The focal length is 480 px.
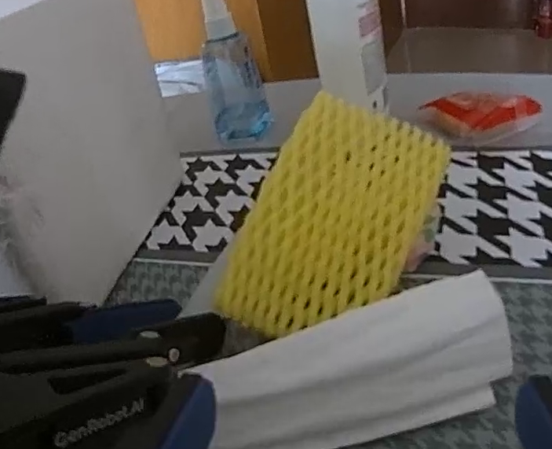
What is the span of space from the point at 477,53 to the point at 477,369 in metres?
3.144

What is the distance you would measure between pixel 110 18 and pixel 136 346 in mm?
192

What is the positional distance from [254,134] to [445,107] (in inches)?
6.11

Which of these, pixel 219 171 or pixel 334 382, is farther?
pixel 219 171

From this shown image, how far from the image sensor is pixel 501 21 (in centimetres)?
319.2

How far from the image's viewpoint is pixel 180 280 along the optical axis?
263 mm

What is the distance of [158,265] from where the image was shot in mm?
281

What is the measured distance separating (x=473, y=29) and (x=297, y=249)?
147.70 inches

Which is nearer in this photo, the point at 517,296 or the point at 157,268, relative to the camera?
the point at 517,296

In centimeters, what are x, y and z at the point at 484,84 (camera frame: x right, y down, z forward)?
(18.7, -13.2, 39.9)

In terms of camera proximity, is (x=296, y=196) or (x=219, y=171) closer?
(x=296, y=196)

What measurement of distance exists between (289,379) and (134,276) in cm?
15.1

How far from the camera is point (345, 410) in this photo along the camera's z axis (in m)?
0.155

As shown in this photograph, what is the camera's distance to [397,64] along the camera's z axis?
2805 mm

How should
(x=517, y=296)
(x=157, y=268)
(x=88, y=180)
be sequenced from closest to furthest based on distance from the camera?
(x=517, y=296)
(x=88, y=180)
(x=157, y=268)

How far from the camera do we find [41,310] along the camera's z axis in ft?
0.607

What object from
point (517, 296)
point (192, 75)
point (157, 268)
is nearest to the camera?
point (517, 296)

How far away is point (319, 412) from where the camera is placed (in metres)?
0.156

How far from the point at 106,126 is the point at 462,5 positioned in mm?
3719

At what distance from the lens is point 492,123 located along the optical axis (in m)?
0.294

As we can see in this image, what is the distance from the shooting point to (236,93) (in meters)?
0.377

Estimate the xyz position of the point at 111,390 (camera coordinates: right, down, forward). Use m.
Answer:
(-0.046, 0.044, 0.120)

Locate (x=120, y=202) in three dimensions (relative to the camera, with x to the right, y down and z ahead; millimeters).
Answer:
(-94, -14, 278)
